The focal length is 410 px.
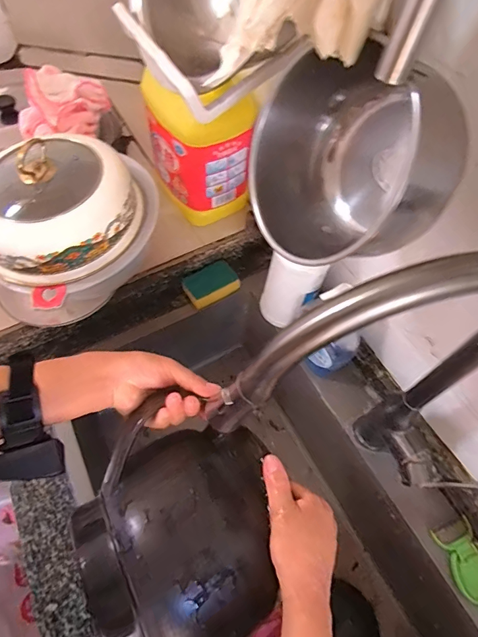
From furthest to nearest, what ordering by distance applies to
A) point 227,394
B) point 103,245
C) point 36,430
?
point 103,245, point 36,430, point 227,394

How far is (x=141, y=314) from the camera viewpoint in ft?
2.327

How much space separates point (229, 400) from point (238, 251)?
45.4 cm

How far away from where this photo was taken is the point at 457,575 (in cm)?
54.8

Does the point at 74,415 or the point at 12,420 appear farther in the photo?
the point at 74,415

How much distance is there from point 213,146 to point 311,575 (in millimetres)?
539

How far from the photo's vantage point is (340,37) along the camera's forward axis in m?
0.261

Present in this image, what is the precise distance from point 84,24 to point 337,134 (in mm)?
979

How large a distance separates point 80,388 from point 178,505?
13.8cm

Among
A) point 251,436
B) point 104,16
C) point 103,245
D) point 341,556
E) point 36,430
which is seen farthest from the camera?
point 104,16

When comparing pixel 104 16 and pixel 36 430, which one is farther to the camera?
pixel 104 16

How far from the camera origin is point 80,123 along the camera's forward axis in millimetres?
661

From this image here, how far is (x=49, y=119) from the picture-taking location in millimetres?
629

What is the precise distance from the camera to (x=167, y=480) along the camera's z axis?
1.265ft

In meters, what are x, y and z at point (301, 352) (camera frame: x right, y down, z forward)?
(0.037, 0.019, 0.254)

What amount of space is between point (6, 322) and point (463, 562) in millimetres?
717

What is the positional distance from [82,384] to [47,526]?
28.8cm

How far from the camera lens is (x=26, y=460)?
36.7 centimetres

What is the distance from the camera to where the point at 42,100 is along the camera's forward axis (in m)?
0.638

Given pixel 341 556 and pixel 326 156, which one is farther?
pixel 341 556

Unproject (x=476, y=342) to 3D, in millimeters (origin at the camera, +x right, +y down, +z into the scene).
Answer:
(197, 18, 357)

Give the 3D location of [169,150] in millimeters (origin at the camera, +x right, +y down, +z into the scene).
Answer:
(-116, -278, 638)

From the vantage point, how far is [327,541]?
390 mm
